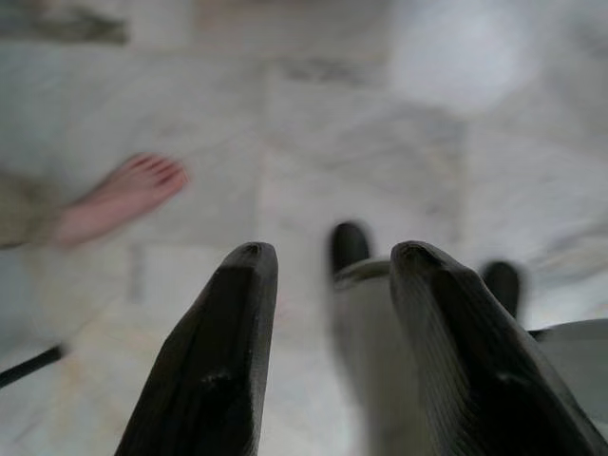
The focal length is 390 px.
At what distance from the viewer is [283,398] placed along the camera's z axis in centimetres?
60.6

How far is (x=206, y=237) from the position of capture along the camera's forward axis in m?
0.627

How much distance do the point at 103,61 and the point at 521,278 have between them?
0.883 meters

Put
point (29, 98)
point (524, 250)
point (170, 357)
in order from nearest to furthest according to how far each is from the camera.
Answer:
point (170, 357) < point (524, 250) < point (29, 98)

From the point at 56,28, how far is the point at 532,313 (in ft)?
3.483

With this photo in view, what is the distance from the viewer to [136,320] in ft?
2.149

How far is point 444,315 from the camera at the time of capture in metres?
0.067

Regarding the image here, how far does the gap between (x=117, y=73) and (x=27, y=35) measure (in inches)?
9.20

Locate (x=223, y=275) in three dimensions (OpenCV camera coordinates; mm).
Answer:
(-16, 9, 75)

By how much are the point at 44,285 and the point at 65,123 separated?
13.01 inches

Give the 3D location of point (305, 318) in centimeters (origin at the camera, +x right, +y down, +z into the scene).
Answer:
(-0.2, 14.5, 60.8)

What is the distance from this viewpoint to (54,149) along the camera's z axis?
2.562 ft

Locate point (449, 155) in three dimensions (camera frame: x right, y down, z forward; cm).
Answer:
(22.7, -11.4, 61.1)

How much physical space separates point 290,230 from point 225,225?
0.106 metres

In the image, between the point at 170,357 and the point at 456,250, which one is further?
the point at 456,250

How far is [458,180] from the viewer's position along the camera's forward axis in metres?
0.609

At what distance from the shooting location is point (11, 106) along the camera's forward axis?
0.807 m

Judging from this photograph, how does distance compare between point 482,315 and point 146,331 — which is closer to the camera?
point 482,315

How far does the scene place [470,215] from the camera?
1.989ft

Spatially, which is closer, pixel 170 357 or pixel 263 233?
pixel 170 357

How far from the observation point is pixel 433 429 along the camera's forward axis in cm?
7.3

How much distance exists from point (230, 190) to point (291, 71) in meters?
0.233

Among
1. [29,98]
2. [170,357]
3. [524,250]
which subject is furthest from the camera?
[29,98]
